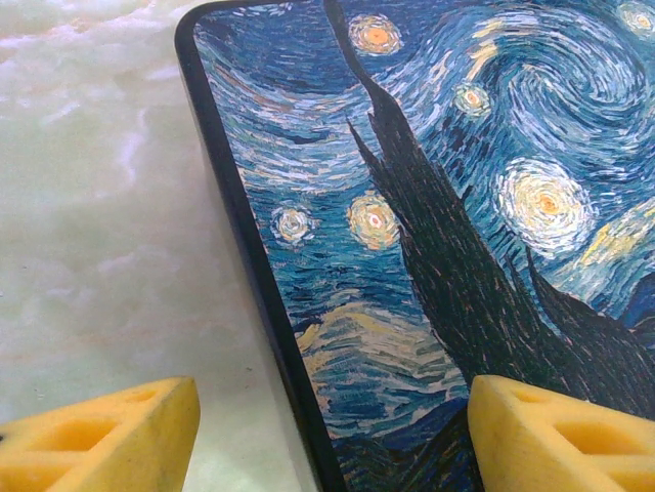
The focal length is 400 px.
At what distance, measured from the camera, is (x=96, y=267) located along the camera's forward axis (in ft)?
0.546

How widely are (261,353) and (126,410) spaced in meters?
0.097

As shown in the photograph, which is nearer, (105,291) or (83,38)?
(105,291)

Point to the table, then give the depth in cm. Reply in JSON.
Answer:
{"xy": [93, 206], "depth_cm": 17.4}

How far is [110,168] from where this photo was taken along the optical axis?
0.181 metres

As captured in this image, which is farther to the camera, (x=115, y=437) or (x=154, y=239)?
(x=154, y=239)

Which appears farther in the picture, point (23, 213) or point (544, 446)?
point (23, 213)

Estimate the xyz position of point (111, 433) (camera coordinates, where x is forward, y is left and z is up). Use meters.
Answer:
(0.066, 0.036, -0.031)

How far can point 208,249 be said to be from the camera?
0.178 m

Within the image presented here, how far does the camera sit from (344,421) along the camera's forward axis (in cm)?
9.3

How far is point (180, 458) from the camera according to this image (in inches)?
3.30

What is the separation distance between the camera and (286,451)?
0.158m

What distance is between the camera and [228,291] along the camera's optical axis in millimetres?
174

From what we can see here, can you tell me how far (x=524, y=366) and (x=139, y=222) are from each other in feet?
0.517

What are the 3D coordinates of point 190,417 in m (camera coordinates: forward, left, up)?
(0.089, 0.031, -0.038)

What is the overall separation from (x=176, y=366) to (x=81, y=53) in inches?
6.33

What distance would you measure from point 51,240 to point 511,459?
18.1cm

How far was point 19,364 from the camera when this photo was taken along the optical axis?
0.150 meters
